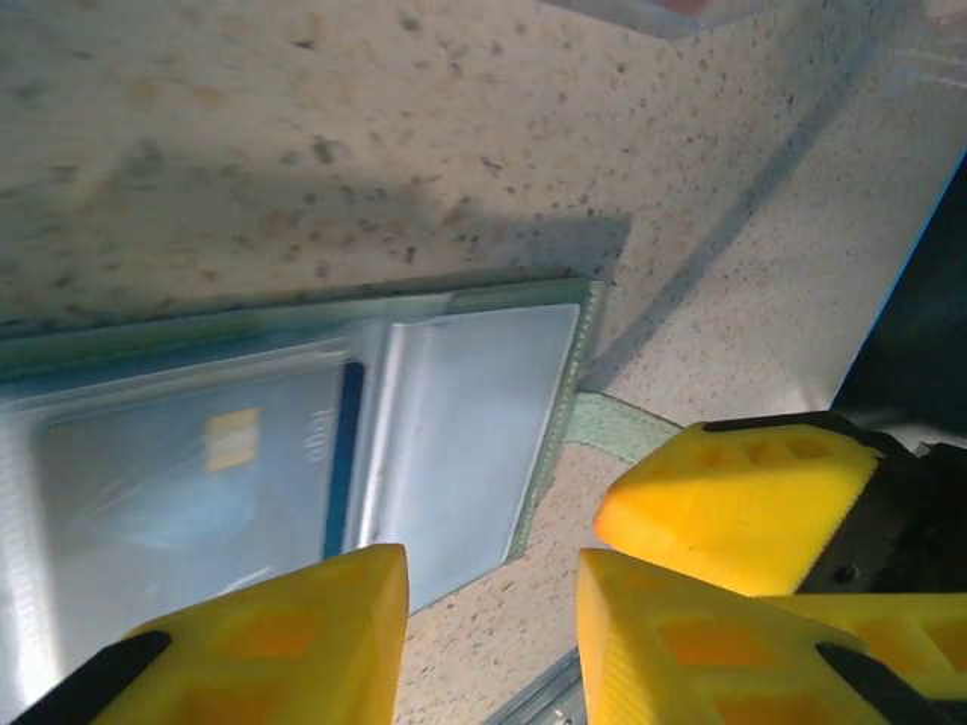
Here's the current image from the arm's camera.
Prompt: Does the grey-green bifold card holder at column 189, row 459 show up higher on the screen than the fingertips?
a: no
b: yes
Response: b

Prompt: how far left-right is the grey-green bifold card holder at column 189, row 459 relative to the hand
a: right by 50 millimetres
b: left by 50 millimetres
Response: b

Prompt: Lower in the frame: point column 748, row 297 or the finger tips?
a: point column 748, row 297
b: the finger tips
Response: b

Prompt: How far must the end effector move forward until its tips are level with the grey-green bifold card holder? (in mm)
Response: 10 millimetres

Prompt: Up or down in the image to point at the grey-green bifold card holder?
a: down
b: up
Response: b

